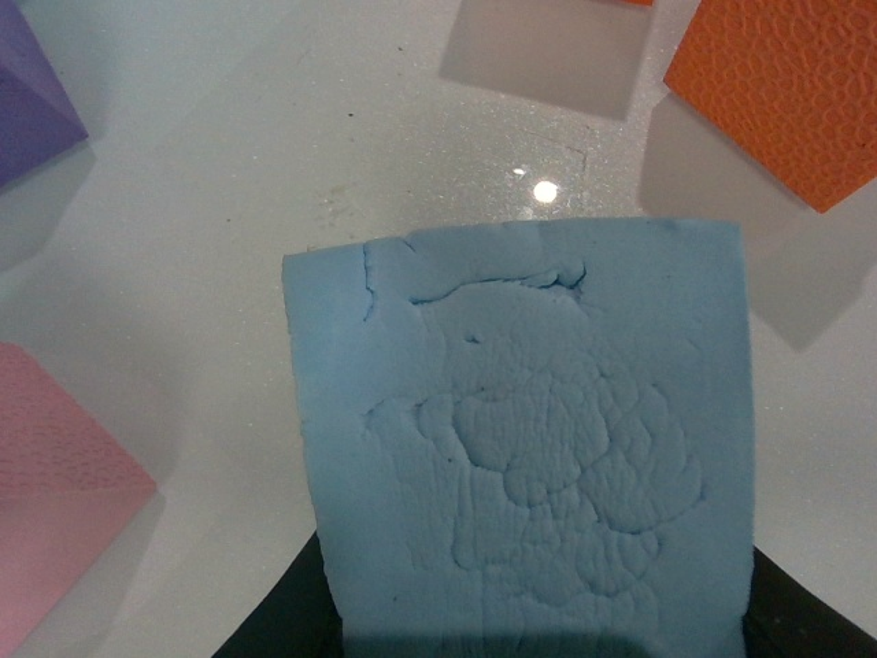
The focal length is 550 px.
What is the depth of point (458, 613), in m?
0.07
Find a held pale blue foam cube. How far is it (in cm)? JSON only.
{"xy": [529, 439], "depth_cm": 6.6}
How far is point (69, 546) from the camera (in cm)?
13.4
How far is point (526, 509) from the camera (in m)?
0.07
